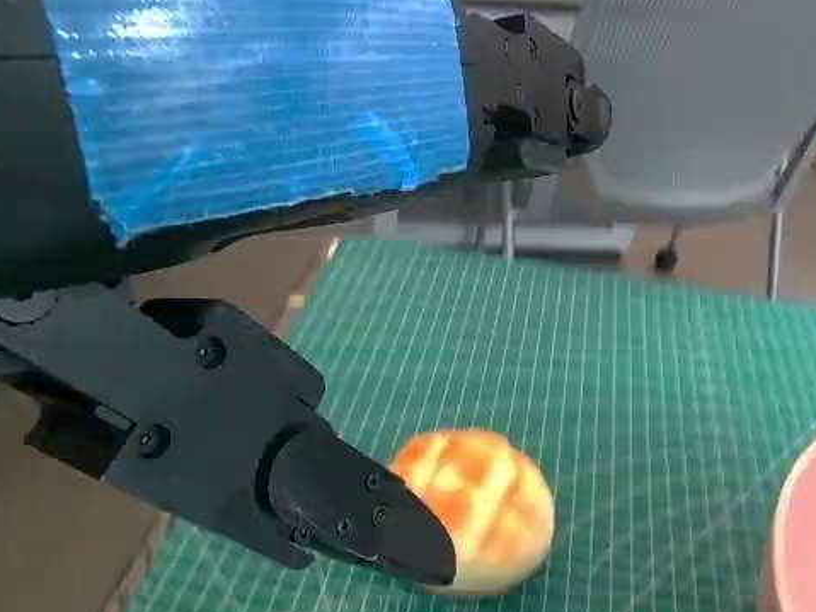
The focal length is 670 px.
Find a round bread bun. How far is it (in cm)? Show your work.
Position in the image: (482, 486)
Edges: (454, 430), (507, 588)
Apparent span = √((507 − 454)² + (588 − 430)²) = 167 px
Real span ≈ 6.6 cm
Distance = focal length × real span / apparent span = 670 × 6.6 / 167 = 26.5 cm
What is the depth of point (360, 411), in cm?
36.0
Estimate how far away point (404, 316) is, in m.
0.42
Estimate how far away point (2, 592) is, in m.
0.88
